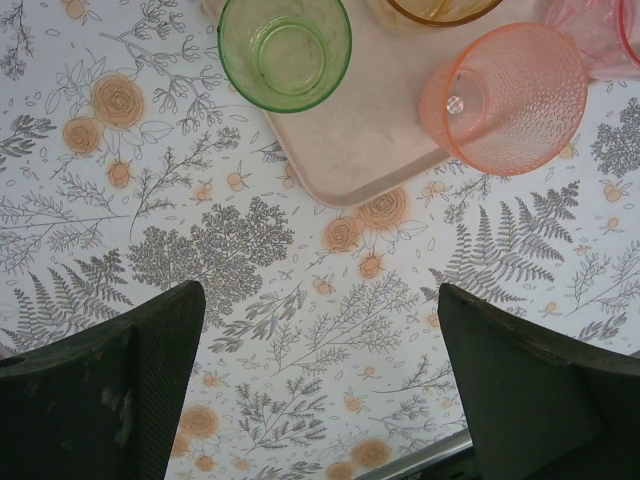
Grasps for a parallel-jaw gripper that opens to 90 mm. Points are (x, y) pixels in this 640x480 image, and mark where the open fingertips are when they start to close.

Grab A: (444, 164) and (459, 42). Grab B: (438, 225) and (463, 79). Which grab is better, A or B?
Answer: A

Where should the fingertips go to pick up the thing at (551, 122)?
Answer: [[446, 165], [453, 41]]

